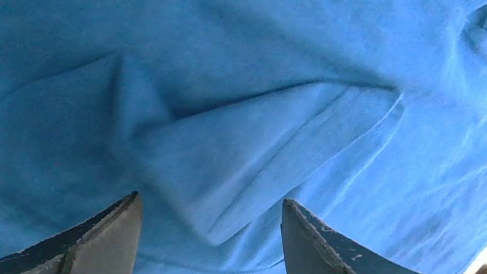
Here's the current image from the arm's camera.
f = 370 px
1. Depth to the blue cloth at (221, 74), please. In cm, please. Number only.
15.7
